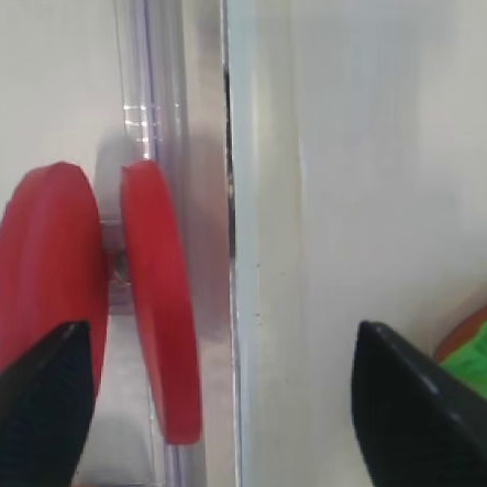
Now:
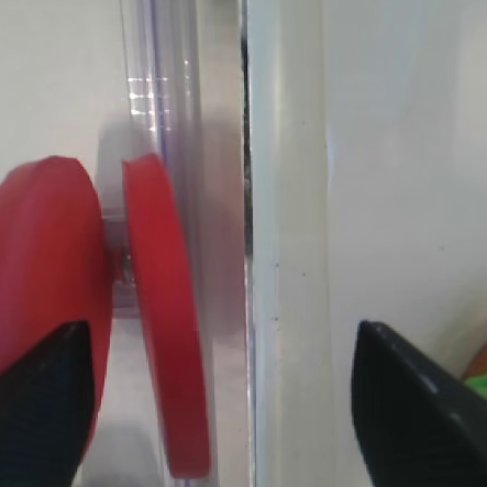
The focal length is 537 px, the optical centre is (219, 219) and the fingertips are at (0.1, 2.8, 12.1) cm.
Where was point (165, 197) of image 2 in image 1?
[162, 197]
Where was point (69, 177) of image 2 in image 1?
[74, 182]
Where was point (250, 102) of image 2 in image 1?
[231, 118]
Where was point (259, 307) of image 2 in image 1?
[242, 303]
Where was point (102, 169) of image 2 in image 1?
[99, 179]
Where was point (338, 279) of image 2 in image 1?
[314, 278]
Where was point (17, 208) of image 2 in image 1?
[32, 208]
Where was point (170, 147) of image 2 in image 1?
[162, 156]
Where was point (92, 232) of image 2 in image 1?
[92, 235]
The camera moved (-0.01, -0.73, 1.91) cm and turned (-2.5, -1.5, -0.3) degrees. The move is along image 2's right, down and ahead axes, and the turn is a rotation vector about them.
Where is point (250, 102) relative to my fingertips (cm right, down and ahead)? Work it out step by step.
Same point in image 1: (231, 118)
Lens distortion: small
Corrected for the turn = (231, 118) rotated by (2.5, 1.5, 0.3) degrees = (246, 94)
Disparity in y = 94 - 102 = -8 px, too small to triangulate
Depth ≈ 16.7 cm
Right of the camera = (x - centre x) · depth / focal length = (250 - 219) · 16.7 / 537 = 1.0 cm
Down from the camera = (y - centre y) · depth / focal length = (102 - 219) · 16.7 / 537 = -3.6 cm
From the fingertips = (right, down, depth) - fingertips = (1.0, -3.6, 16.7) - (0.1, 2.8, 12.1) = (0.9, -6.4, 4.6) cm
Would closing now pinch that exact spot? no
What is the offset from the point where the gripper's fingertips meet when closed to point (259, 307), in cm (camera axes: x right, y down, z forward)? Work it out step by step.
Same point in image 1: (242, 303)
Lens distortion: small
Corrected for the turn = (242, 303) rotated by (2.5, 1.5, 0.3) degrees = (256, 279)
Disparity in y = 279 - 307 = -28 px
Pixels from centre = 279 - 219 = 60 px
Depth = (focal length · move down - pixels from centre · move ahead) / disparity = (537 · (-0.73) - 60 · 1.91) / (-28) = (-392.01 - 114.6) / (-28) = -506.61 / (-28) = 18.1 cm
Right of the camera = (x - centre x) · depth / focal length = (259 - 219) · 18.1 / 537 = 1.3 cm
Down from the camera = (y - centre y) · depth / focal length = (307 - 219) · 18.1 / 537 = 3.0 cm
From the fingertips = (right, down, depth) - fingertips = (1.3, 3.0, 18.1) - (0.1, 2.8, 12.1) = (1.2, 0.2, 6.0) cm
Would closing now pinch that exact spot? no
